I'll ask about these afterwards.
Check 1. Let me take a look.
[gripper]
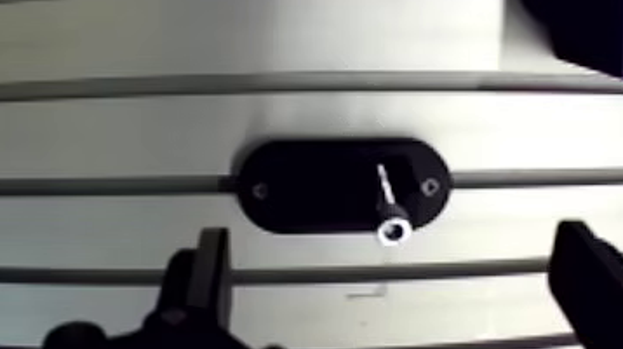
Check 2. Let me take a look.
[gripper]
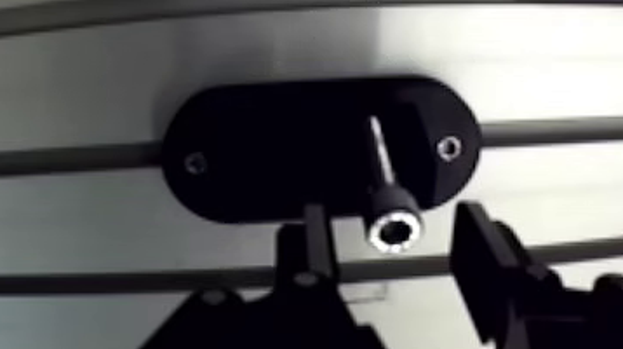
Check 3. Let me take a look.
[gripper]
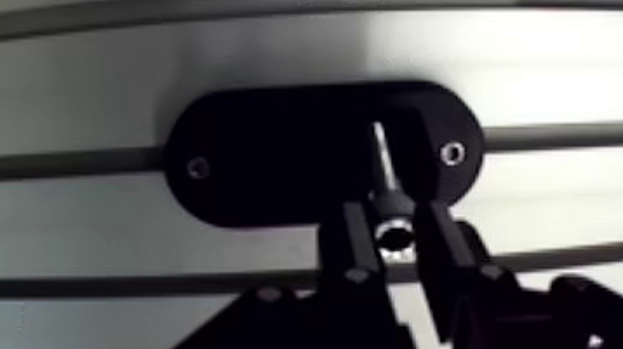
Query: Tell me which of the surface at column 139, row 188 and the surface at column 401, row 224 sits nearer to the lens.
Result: surface at column 401, row 224
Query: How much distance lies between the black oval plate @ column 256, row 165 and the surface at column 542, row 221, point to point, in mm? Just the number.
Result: 109
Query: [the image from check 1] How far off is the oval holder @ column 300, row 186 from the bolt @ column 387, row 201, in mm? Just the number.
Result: 45
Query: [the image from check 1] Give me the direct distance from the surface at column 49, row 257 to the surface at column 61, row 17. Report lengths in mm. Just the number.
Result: 126
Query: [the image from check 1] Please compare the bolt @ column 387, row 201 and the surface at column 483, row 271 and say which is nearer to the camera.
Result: bolt @ column 387, row 201
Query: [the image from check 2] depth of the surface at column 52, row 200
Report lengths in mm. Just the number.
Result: 225
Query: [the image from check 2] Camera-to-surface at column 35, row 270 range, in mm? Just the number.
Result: 235
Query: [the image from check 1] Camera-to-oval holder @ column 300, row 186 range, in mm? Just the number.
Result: 319
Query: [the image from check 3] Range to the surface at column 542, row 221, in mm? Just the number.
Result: 238
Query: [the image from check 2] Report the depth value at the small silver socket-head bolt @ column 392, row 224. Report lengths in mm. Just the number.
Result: 182
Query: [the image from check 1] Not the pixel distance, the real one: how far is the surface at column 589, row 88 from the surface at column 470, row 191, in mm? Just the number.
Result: 85
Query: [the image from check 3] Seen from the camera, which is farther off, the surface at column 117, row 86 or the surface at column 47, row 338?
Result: surface at column 47, row 338
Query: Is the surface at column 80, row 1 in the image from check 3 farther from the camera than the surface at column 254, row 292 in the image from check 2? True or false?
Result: false
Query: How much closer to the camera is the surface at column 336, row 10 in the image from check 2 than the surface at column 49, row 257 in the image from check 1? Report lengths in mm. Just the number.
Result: 126
